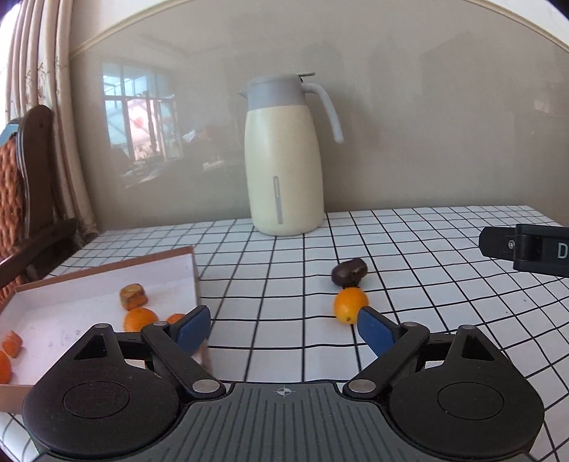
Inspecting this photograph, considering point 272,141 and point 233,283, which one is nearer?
point 233,283

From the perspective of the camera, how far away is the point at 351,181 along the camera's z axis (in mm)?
527

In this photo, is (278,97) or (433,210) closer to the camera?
(278,97)

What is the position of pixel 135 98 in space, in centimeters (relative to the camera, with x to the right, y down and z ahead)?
(-34.6, -34.1, 47.9)

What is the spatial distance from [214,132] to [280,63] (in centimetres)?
19.7

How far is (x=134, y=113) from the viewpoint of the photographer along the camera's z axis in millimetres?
493

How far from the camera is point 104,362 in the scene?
60 millimetres

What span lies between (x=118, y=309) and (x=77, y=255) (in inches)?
12.29

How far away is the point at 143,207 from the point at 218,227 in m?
0.241

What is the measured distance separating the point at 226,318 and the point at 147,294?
0.403 feet

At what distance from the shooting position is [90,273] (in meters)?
0.292

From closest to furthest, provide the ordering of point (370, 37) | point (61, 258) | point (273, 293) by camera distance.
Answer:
point (273, 293)
point (370, 37)
point (61, 258)

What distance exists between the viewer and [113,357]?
0.064m

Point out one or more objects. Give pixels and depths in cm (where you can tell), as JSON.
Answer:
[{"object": "checked table", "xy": [409, 249], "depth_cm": 35.9}, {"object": "dark fruit", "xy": [349, 272], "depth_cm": 27.8}, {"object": "tray", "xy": [190, 265]}]

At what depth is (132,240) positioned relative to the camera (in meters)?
0.504

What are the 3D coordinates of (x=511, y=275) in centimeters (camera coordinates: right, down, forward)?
(30.3, 4.0, 25.6)

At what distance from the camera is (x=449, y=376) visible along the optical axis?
0.057 m

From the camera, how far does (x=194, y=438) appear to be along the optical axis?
0.042m
